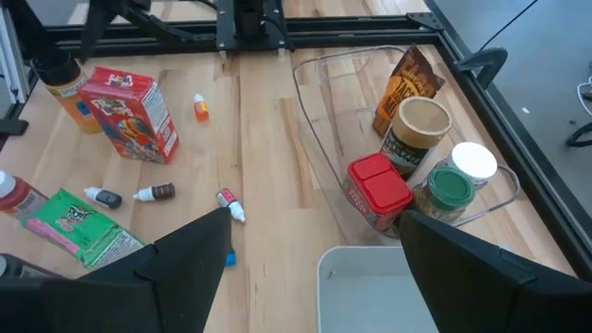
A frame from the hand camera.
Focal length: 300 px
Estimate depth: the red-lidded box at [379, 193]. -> 12.0 in
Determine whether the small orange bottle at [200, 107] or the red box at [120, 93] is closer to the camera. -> The red box
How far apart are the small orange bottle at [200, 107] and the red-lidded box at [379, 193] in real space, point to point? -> 11.7 in
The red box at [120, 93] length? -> 5.3 in
